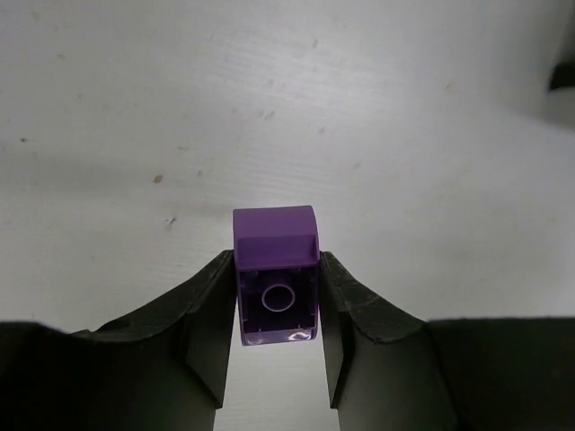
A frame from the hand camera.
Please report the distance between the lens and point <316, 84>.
222 mm

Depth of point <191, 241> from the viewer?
225 mm

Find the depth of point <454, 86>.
248 mm

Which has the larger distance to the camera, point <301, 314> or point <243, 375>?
point <243, 375>

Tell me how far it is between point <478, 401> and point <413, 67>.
248 mm

